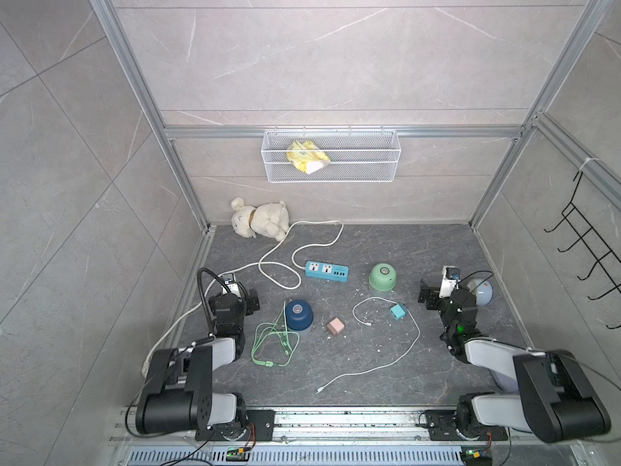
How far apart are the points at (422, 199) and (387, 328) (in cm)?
56.6
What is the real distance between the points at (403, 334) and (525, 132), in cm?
77.1
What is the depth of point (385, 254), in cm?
113.4
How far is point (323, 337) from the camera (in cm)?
90.9
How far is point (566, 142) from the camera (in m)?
0.772
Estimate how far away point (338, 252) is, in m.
1.136
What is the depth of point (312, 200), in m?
1.177
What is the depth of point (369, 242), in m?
1.167
